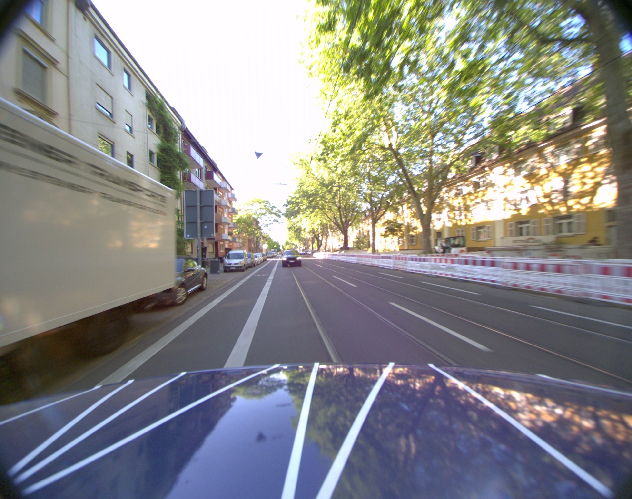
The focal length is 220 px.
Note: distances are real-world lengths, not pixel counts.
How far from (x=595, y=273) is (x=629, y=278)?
593 millimetres

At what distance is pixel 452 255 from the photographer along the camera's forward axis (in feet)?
61.6

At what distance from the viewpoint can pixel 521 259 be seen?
33.0 ft

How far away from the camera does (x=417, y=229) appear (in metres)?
38.1

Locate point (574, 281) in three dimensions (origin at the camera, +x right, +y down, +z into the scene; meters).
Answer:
(7.09, 0.80, 6.11)

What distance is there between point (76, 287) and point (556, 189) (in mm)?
28548

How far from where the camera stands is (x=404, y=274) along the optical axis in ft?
47.3

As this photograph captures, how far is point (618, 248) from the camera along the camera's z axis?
7.50 meters

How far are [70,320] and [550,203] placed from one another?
28.6 metres

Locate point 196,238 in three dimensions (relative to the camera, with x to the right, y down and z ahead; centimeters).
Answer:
(-616, -70, 1133)

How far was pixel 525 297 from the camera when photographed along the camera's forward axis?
7516 mm

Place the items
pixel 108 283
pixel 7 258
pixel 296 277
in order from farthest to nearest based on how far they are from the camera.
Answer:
pixel 296 277, pixel 108 283, pixel 7 258

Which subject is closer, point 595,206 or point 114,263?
point 114,263

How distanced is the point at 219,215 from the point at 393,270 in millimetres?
26914

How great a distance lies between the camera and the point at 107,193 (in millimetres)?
3459

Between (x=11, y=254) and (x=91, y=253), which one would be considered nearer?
(x=11, y=254)

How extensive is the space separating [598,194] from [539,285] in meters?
15.7

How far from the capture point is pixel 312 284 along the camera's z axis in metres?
11.1

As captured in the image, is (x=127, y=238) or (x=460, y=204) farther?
(x=460, y=204)

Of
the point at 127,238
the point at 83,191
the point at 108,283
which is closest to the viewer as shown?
the point at 83,191

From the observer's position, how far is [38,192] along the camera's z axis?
8.03 ft

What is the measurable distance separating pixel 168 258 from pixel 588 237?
26555mm

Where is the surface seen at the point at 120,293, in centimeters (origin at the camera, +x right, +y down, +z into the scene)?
(-331, 70, 373)
